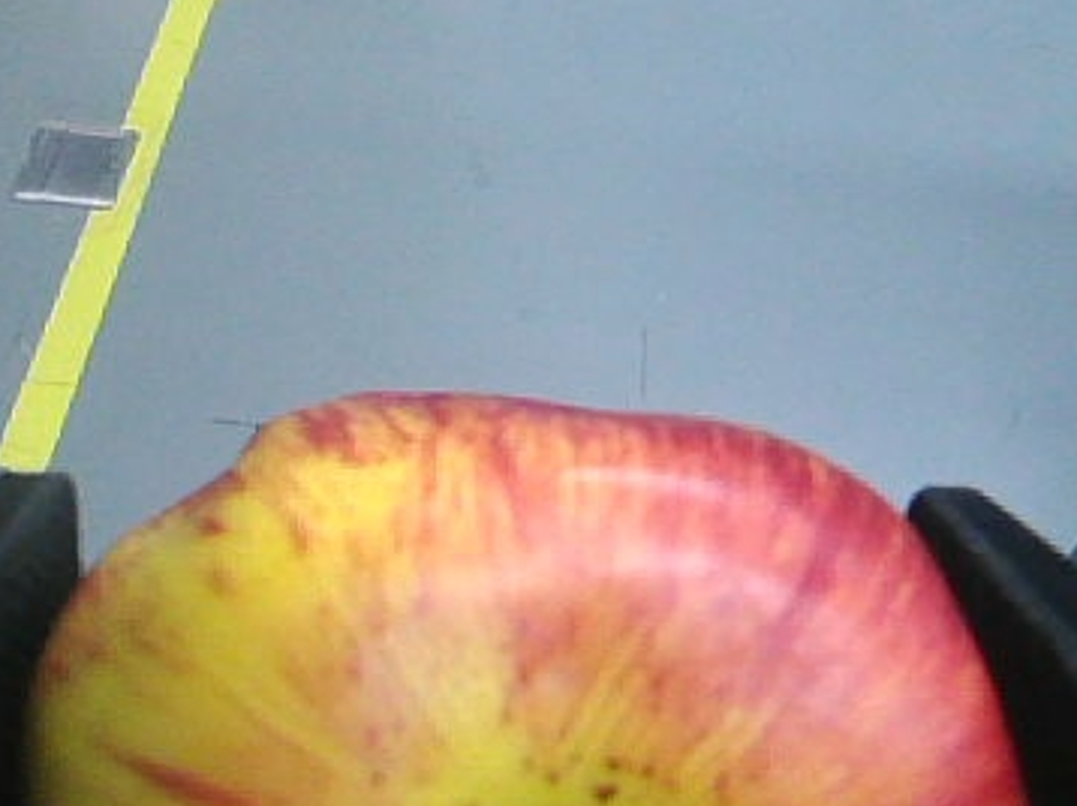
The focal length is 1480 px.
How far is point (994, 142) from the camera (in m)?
1.709
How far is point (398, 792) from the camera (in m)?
0.090
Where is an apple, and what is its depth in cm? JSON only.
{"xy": [485, 693], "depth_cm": 9.2}
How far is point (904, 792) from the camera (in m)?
0.093
